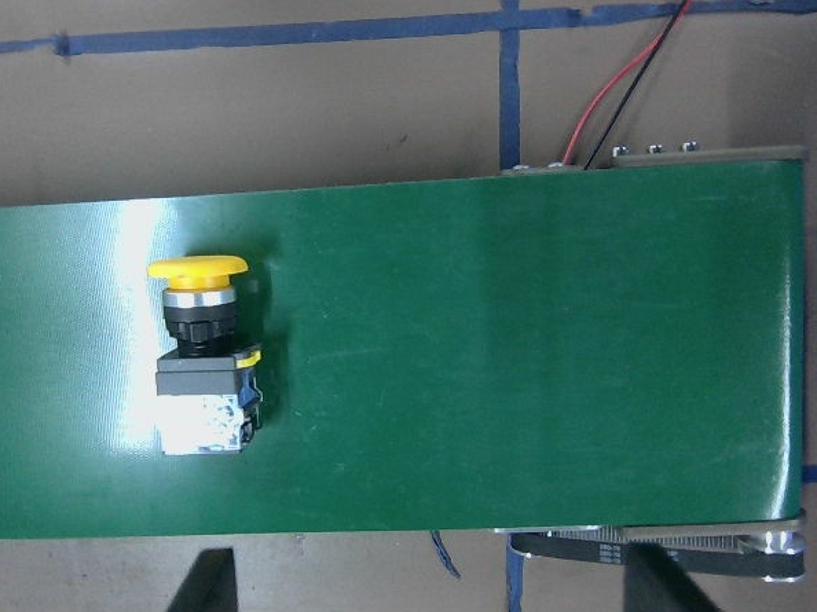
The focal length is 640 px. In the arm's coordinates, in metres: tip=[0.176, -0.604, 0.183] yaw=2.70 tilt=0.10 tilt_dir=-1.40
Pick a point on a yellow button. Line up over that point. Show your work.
Yellow button: at (189, 274)
Spot straight below the gripper: (423, 454)
Gap right in the picture ≈ -0.092 m
Gap up in the picture ≈ 0.079 m
Picture right, in the arm's axes = (cos(yaw), sin(yaw)) = (cos(2.70), sin(2.70)) = (-0.904, 0.427)
Picture up, in the arm's axes = (-sin(yaw), cos(yaw)) = (-0.427, -0.904)
Move = gap right · picture right + gap up · picture up = -0.092 · (-0.904, 0.427) + 0.079 · (-0.427, -0.904) = (0.049, -0.111) m
Goal = tip + move = (0.176, -0.604) + (0.049, -0.111) = (0.225, -0.715) m
Length of the move = √(0.049² + (-0.111)²) = 0.121 m
Lined up before moving (within 0.02 m)? 0.121 ≥ 0.02, so no
